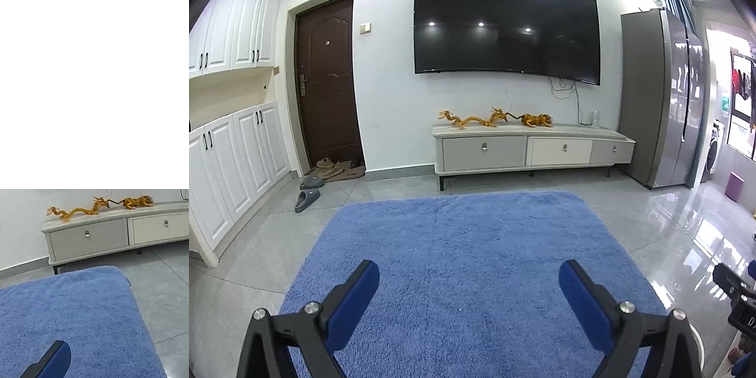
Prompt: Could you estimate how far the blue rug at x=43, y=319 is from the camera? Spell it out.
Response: Forty centimetres

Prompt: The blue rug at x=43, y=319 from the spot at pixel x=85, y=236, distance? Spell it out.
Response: One hundred sixteen centimetres

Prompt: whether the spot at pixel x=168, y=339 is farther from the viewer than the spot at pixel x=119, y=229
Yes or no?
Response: No

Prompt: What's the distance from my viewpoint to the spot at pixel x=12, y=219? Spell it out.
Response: One hundred sixty centimetres

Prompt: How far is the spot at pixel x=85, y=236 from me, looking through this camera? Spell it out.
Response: One hundred forty-eight centimetres

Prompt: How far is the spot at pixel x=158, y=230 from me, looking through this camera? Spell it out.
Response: One hundred fifty-four centimetres

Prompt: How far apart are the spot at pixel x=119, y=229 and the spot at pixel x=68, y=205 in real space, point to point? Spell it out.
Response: Fifty-one centimetres

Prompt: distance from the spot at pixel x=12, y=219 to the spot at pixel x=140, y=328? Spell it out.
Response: One hundred sixty-four centimetres

